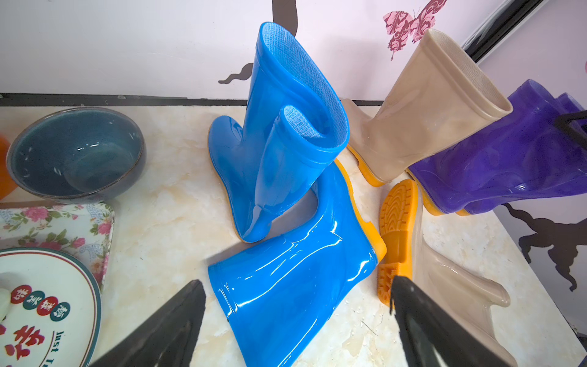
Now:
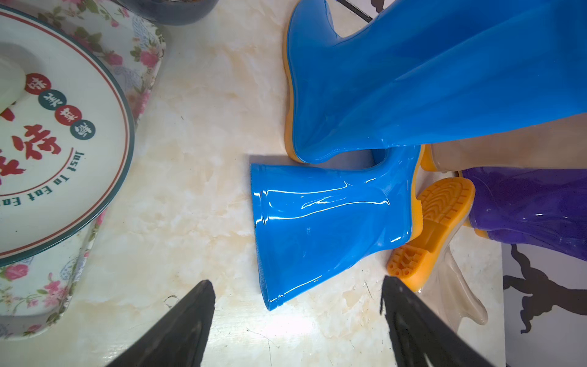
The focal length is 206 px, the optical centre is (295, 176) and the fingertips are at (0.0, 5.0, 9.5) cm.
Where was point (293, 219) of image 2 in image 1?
[261, 297]
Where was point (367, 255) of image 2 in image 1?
[344, 294]
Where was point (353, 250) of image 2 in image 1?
[327, 296]
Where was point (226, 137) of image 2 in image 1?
[182, 254]
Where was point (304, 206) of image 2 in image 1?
[266, 280]
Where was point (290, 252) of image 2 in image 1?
[267, 328]
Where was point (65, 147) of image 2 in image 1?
[47, 333]
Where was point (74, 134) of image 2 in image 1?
[54, 319]
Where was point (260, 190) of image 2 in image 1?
[220, 287]
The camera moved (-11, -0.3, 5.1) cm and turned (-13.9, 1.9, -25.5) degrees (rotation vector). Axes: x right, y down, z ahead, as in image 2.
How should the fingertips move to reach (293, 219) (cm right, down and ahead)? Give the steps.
Same point in image 1: (261, 297)
Lens distortion: small
Without the rotation = (261, 297) rotated by (13.9, -1.9, 25.5) degrees = (223, 215)
Parallax in x = 223 - 293 = -70 px
Pixels from centre = 223 - 295 = -72 px
Depth = (focal length * move right - pixels from centre * move ahead) / parallax = (206 * (-11) - (-72) * 5.1) / (-70) = (-2266 - (-367.2)) / (-70) = -1898.8 / (-70) = 27.1 cm
Right of the camera ~ -0.3 cm
Down from the camera ~ 5.4 cm
Offset = (right, down, depth) - fingertips = (-0.3, 5.4, 27.1) - (0.0, 5.0, 9.5) = (-0.3, 0.4, 17.6) cm
Between the fingers? no
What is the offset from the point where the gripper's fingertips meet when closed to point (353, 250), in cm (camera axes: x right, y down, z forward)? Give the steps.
Same point in image 1: (327, 296)
Lens distortion: small
Without the rotation = (327, 296) rotated by (13.9, -1.9, 25.5) degrees = (279, 238)
Parallax in x = 279 - 353 = -74 px
Pixels from centre = 279 - 295 = -16 px
Depth = (focal length * move right - pixels from centre * move ahead) / parallax = (206 * (-11) - (-16) * 5.1) / (-74) = (-2266 - (-81.6)) / (-74) = -2184.4 / (-74) = 29.5 cm
Right of the camera ~ 8.3 cm
Down from the camera ~ 10.0 cm
Offset = (right, down, depth) - fingertips = (8.3, 10.0, 29.5) - (0.0, 5.0, 9.5) = (8.3, 5.0, 20.0) cm
Between the fingers? no
